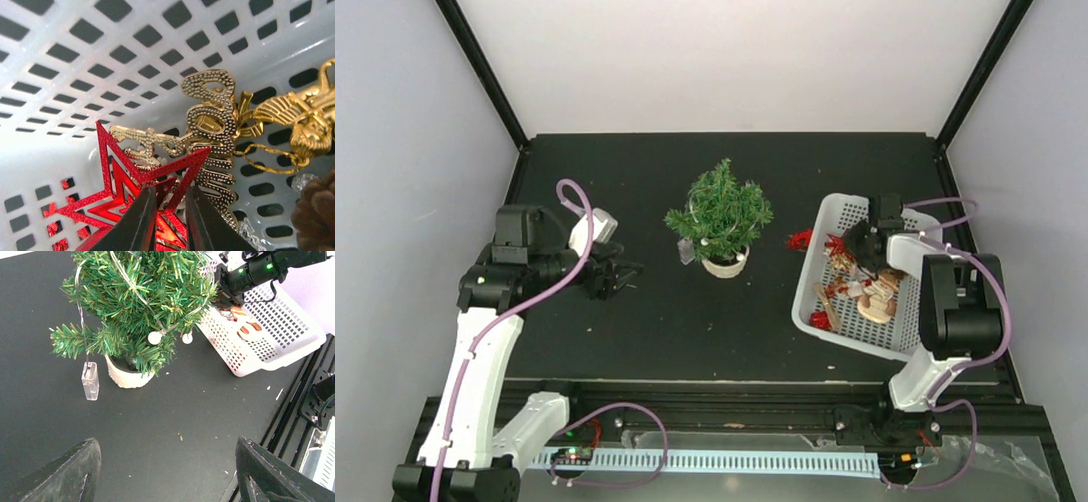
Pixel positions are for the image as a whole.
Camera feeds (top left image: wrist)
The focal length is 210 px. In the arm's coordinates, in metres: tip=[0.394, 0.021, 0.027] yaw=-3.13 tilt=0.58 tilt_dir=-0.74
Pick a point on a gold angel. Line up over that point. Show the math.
Gold angel: at (301, 120)
Going straight down, the gripper lands at: (171, 197)
Offset right in the image ≈ 0.050 m
Offset up in the image ≈ 0.036 m
Image right, in the arm's axes = (cos(yaw), sin(yaw)) = (cos(-3.13), sin(-3.13)) = (-1.000, -0.012)
Image up, in the arm's axes = (-sin(yaw), cos(yaw)) = (0.012, -1.000)
Move = offset right × image right + offset up × image up = 0.050 × (-1.000, -0.012) + 0.036 × (0.012, -1.000) = (-0.050, -0.037) m
New position = tip + move = (0.394, 0.021) + (-0.050, -0.037) = (0.344, -0.016) m
Length of the move = √((-0.050)² + (-0.037)²) = 0.062 m
Lined up to begin with (within 0.02 m)? 0.062 ≥ 0.02, so no
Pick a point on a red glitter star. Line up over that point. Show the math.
Red glitter star: at (126, 180)
Going straight down, the gripper lands at: (171, 197)
Offset right in the image ≈ -0.022 m
Offset up in the image ≈ 0.006 m
Image right, in the arm's axes = (cos(yaw), sin(yaw)) = (cos(-3.13), sin(-3.13)) = (-1.000, -0.012)
Image up, in the arm's axes = (-sin(yaw), cos(yaw)) = (0.012, -1.000)
Move = offset right × image right + offset up × image up = -0.022 × (-1.000, -0.012) + 0.006 × (0.012, -1.000) = (0.022, -0.006) m
New position = tip + move = (0.394, 0.021) + (0.022, -0.006) = (0.416, 0.015) m
Length of the move = √(0.022² + (-0.006)²) = 0.023 m
Lined up to begin with (within 0.02 m)? 0.023 ≥ 0.02, so no
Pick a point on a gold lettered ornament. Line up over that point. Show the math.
Gold lettered ornament: at (209, 131)
Going straight down, the gripper lands at: (171, 197)
Offset right in the image ≈ 0.016 m
Offset up in the image ≈ 0.032 m
Image right, in the arm's axes = (cos(yaw), sin(yaw)) = (cos(-3.13), sin(-3.13)) = (-1.000, -0.012)
Image up, in the arm's axes = (-sin(yaw), cos(yaw)) = (0.012, -1.000)
Move = offset right × image right + offset up × image up = 0.016 × (-1.000, -0.012) + 0.032 × (0.012, -1.000) = (-0.016, -0.032) m
New position = tip + move = (0.394, 0.021) + (-0.016, -0.032) = (0.378, -0.011) m
Length of the move = √((-0.016)² + (-0.032)²) = 0.036 m
Lined up to begin with (within 0.02 m)? 0.036 ≥ 0.02, so no
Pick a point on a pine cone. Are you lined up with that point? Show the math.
Pine cone: at (316, 210)
Going straight down, the gripper lands at: (171, 197)
Offset right in the image ≈ 0.053 m
Offset up in the image ≈ 0.011 m (measured in the arm's xy plane; from this camera angle, the point appears below the landing spot)
Image right, in the arm's axes = (cos(yaw), sin(yaw)) = (cos(-3.13), sin(-3.13)) = (-1.000, -0.012)
Image up, in the arm's axes = (-sin(yaw), cos(yaw)) = (0.012, -1.000)
Move = offset right × image right + offset up × image up = 0.053 × (-1.000, -0.012) + 0.011 × (0.012, -1.000) = (-0.053, -0.012) m
New position = tip + move = (0.394, 0.021) + (-0.053, -0.012) = (0.341, 0.009) m
Length of the move = √((-0.053)² + (-0.012)²) = 0.054 m
Lined up (within 0.02 m)? 0.054 ≥ 0.02, so no
